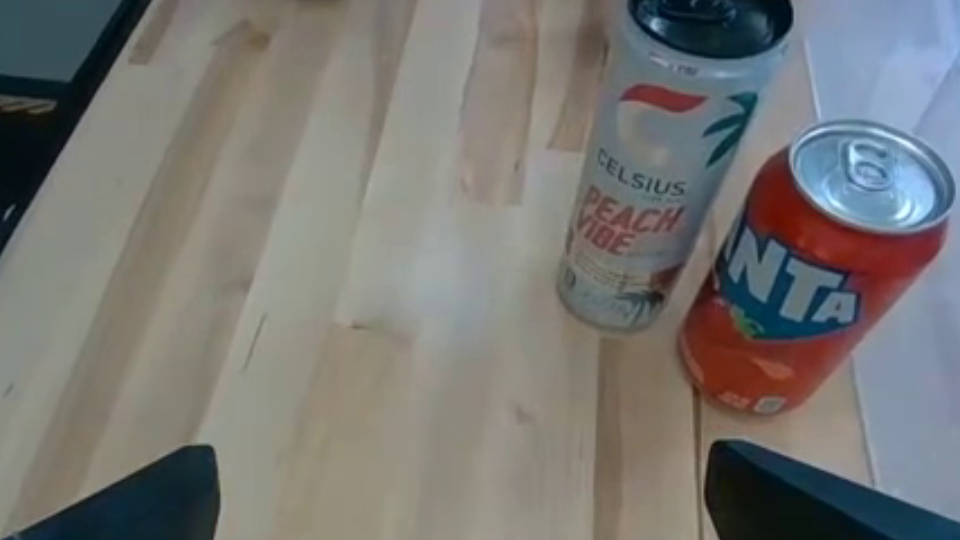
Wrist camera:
<question>How far is it from the fingertips to the can at (837, 235), in cm?</question>
<answer>19.2 cm</answer>
